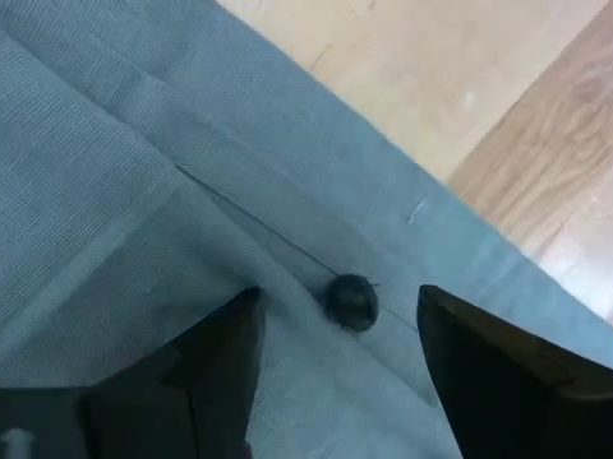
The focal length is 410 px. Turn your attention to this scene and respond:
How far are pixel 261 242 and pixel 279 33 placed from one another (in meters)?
0.052

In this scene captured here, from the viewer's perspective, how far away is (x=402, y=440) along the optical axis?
0.406 ft

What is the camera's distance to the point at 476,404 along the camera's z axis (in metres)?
0.077

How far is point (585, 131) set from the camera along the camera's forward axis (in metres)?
0.139

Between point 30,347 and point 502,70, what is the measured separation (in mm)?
146

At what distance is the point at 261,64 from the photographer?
0.100 m

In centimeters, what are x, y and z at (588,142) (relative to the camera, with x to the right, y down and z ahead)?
(9.5, -3.0, 14.0)

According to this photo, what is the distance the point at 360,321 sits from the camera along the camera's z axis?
11.2cm

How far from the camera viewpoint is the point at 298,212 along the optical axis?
0.109 m

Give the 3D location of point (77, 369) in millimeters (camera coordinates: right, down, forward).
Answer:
(-54, 33, 96)

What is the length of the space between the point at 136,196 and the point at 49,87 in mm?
28

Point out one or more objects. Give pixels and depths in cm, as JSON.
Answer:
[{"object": "grey cloth", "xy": [51, 179], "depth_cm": 8.9}]

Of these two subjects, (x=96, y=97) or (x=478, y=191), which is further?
(x=478, y=191)

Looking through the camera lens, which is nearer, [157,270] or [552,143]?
[157,270]

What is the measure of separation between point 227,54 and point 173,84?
1.5 cm

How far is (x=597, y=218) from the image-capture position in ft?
0.484

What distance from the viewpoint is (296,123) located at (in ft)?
0.346

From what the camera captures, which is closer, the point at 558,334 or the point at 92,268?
the point at 92,268
